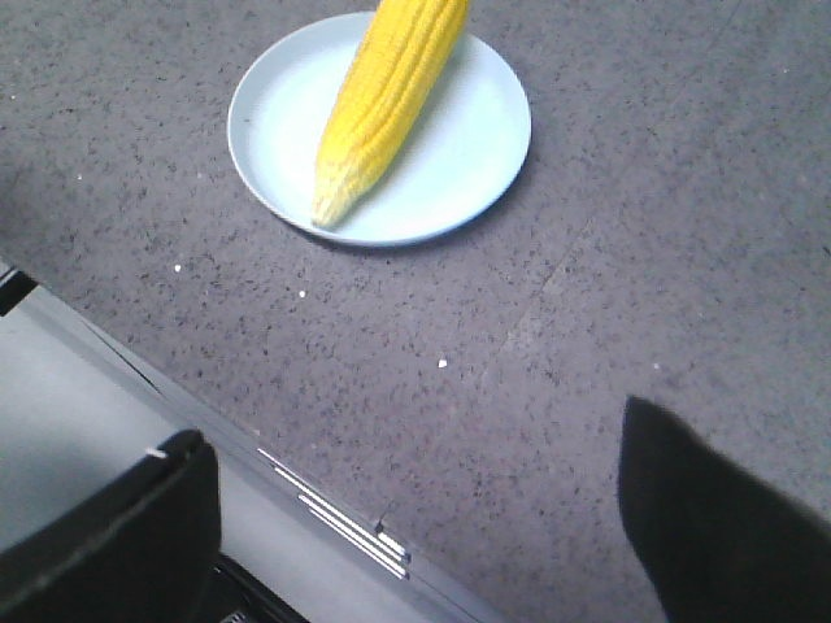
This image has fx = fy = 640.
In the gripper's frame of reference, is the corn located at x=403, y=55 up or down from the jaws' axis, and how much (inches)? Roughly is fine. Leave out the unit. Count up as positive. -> 3
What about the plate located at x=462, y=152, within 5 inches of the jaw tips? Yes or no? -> no
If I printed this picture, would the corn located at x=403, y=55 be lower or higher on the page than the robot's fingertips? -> higher
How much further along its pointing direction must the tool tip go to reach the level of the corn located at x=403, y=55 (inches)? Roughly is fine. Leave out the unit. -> 12
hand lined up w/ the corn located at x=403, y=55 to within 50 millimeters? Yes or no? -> no
